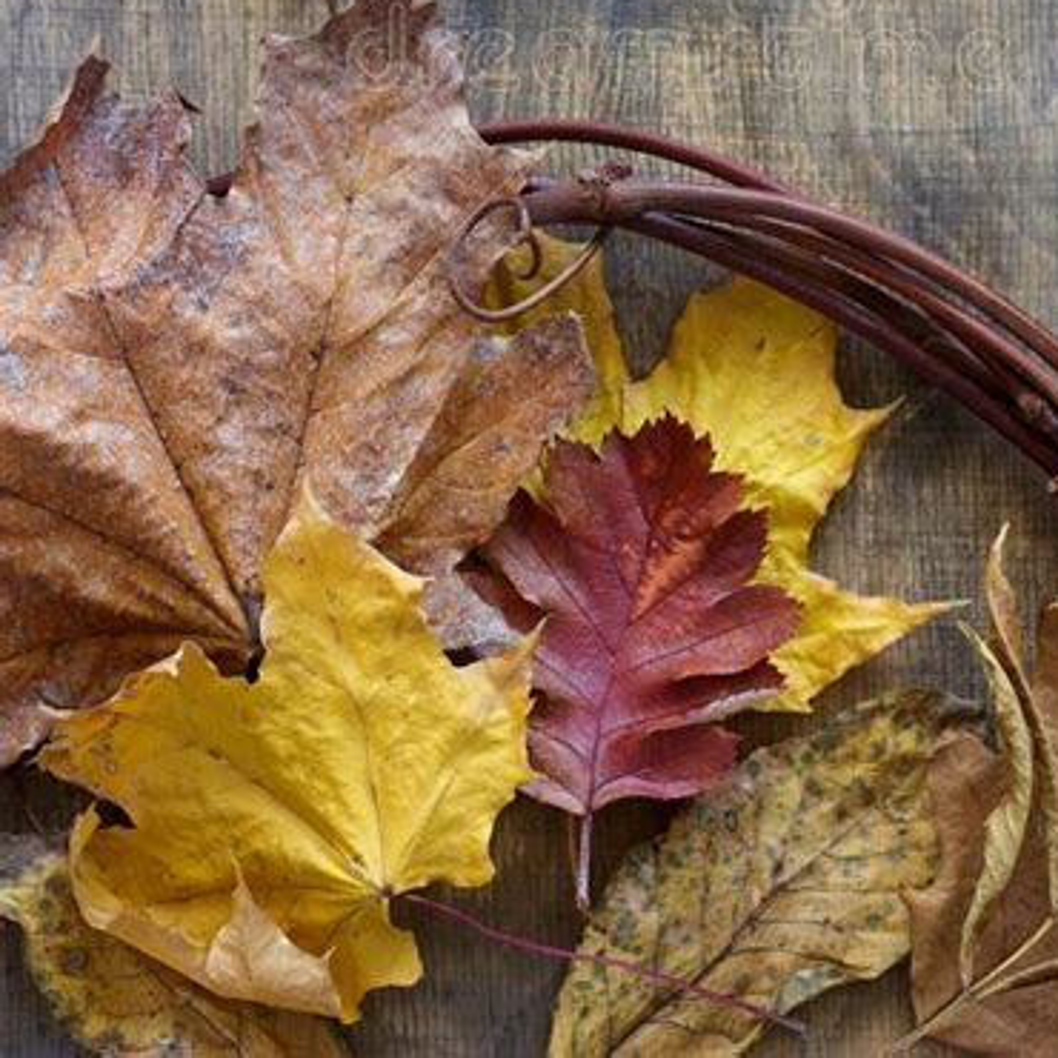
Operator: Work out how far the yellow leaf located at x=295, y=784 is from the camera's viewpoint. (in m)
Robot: Roughly 0.765 m.
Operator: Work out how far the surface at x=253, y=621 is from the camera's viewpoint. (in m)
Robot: Roughly 0.778 m.
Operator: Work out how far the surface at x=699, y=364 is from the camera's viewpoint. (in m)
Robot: Roughly 0.812 m.
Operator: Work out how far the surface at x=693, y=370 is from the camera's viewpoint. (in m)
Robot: Roughly 0.812 m.
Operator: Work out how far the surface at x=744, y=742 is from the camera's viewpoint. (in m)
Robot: Roughly 0.807 m.
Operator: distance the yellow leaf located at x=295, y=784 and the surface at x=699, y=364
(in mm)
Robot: Just about 122 mm.
